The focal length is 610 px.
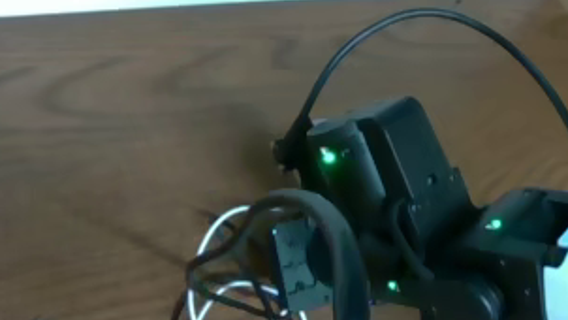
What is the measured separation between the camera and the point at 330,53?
2.369ft

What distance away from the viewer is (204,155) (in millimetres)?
588

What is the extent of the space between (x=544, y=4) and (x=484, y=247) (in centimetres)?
79.2

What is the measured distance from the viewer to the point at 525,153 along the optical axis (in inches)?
28.61

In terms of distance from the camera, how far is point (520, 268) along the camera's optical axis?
0.28m

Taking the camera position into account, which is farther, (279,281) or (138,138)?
(138,138)

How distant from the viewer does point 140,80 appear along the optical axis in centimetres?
61.6

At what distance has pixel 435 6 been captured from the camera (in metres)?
0.85

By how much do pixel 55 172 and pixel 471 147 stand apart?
444mm

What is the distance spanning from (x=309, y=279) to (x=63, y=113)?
0.28 metres

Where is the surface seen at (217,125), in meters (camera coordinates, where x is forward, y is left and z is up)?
(0.611, 0.063, 0.034)

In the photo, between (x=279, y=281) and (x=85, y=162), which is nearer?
(x=279, y=281)

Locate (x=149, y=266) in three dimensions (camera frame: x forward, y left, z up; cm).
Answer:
(51.0, 10.6, -8.6)

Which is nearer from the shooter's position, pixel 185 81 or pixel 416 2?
pixel 185 81

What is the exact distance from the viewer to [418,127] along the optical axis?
1.088 feet

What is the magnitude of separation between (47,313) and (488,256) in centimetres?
33.0

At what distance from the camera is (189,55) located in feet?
2.14

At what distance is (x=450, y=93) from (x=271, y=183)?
0.950 feet

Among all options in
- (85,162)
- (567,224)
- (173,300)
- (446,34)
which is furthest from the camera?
(446,34)

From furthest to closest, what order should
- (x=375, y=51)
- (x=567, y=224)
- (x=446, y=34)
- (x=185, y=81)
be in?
(x=446, y=34), (x=375, y=51), (x=185, y=81), (x=567, y=224)

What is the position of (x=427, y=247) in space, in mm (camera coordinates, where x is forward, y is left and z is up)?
(325, -79, -48)

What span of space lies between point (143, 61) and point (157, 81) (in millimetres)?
28

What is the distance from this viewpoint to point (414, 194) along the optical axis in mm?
324
